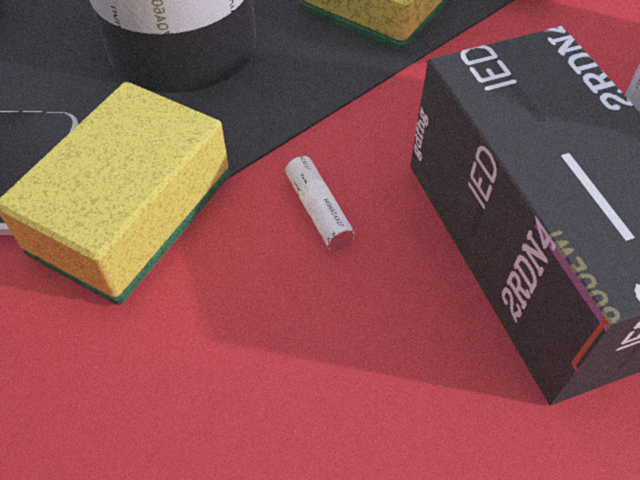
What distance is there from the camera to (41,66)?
1.266 feet

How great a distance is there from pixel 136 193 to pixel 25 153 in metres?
0.092

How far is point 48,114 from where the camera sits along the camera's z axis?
35.2 centimetres

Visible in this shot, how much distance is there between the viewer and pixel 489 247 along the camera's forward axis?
0.924 feet

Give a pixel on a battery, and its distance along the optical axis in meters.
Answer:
[319, 203], 0.313 meters

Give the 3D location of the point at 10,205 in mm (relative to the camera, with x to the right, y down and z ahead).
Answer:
(-129, -14, 278)

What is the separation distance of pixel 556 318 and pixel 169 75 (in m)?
0.237

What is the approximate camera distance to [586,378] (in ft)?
0.839

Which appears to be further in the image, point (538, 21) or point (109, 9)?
point (538, 21)

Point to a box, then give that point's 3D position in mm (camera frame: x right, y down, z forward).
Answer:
(541,200), at (80, -14, 242)

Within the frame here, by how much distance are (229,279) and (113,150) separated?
7.7cm

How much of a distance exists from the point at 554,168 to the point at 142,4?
0.210m

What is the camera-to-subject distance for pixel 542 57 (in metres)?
0.286

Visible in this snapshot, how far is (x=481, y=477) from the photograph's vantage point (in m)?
0.255

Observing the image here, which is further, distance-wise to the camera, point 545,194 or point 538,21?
point 538,21

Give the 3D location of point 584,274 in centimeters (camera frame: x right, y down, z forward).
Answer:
(8.8, 1.2, 22.3)

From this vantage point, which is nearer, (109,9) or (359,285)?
(359,285)

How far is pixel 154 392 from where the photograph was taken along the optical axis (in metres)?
0.274

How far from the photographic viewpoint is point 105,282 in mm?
279
